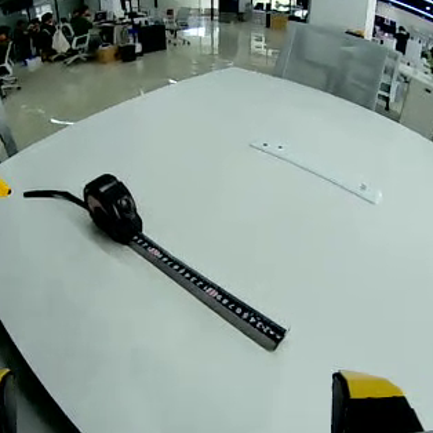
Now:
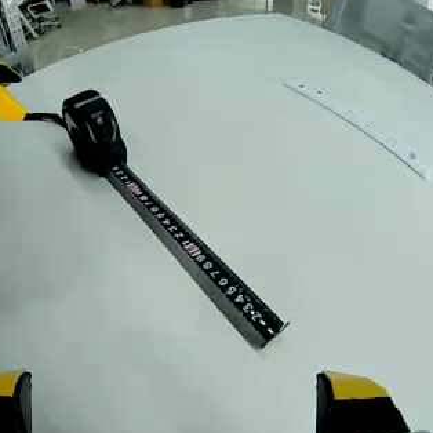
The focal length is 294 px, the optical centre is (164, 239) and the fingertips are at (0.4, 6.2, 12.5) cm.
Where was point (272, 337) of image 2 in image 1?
[280, 340]
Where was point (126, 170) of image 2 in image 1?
[144, 238]
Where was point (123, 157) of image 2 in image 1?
[139, 228]
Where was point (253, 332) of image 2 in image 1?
[266, 340]
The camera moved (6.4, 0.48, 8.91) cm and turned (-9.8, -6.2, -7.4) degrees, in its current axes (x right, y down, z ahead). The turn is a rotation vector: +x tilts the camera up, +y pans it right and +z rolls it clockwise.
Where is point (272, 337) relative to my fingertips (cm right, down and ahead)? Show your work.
Match in image 1: (280, 340)
Lens distortion: too large to triangulate
Depth by eye ≈ 19.9 cm
Right of the camera ≈ 8.0 cm
Down from the camera ≈ 7.3 cm
From the fingertips = (right, down, depth) − fingertips = (8.0, 7.3, 19.9) − (0.4, 6.2, 12.5) = (7.6, 1.1, 7.4) cm
Would closing now pinch that exact spot? no
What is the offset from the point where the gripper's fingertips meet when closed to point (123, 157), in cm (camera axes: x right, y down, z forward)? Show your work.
Match in image 1: (139, 228)
Lens distortion: small
Corrected for the turn = (139, 228) rotated by (9.8, 6.2, 7.4) degrees = (176, 176)
Disparity in x = 176 − 123 = 53 px
Pixels from centre = 176 − 164 = 12 px
Depth = (focal length × move right − pixels from centre × move ahead) ÷ disparity = (294 × 6.4 − 12 × 8.91) ÷ 53 = (1881.6 − 106.92) ÷ 53 = 1774.68 ÷ 53 = 33.5 cm
Right of the camera ≈ -4.9 cm
Down from the camera ≈ -9.6 cm
From the fingertips = (right, down, depth) − fingertips = (-4.9, -9.6, 33.5) − (0.4, 6.2, 12.5) = (-5.3, -15.8, 21.0) cm
Would closing now pinch that exact spot? no
